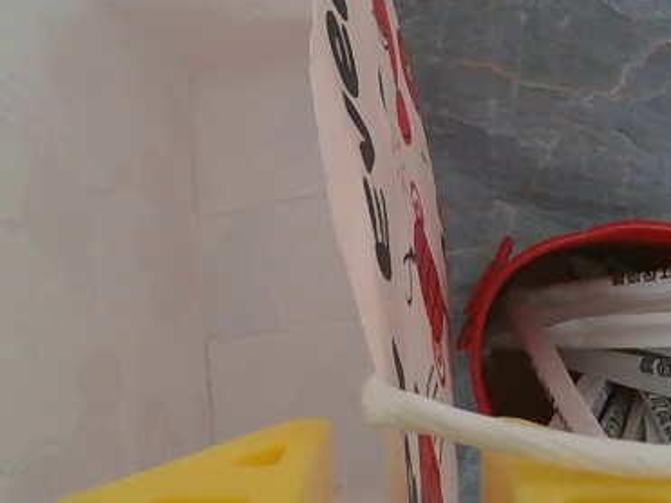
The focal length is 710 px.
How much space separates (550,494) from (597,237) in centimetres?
16.5

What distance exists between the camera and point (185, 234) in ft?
1.134

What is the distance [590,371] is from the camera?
269mm

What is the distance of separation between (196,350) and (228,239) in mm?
55

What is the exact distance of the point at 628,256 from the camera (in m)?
0.248

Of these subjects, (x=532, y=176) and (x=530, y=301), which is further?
(x=532, y=176)

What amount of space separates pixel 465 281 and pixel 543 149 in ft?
0.243

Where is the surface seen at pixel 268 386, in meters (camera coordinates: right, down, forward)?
(-0.031, 0.063, 0.347)

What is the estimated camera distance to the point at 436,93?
1.136 feet

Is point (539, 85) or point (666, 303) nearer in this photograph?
point (666, 303)

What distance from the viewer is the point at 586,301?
0.853 feet

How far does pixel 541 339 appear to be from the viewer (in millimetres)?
262

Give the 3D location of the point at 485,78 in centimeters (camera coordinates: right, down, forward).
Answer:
(7.4, -8.6, 34.3)

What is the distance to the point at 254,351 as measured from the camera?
350 millimetres

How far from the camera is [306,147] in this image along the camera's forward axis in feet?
1.160

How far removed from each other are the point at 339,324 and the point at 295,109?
10.9 centimetres

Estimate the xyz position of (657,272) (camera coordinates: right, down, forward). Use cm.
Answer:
(10.8, 0.7, 23.3)

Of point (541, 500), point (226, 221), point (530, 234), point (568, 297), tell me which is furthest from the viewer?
point (226, 221)

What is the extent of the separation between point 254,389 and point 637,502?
11.36 inches

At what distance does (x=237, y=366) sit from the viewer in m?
0.351

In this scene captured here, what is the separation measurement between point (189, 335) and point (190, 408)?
32 mm

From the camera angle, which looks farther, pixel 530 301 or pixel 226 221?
pixel 226 221

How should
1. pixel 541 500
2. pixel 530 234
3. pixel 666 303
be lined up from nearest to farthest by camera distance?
1. pixel 541 500
2. pixel 666 303
3. pixel 530 234
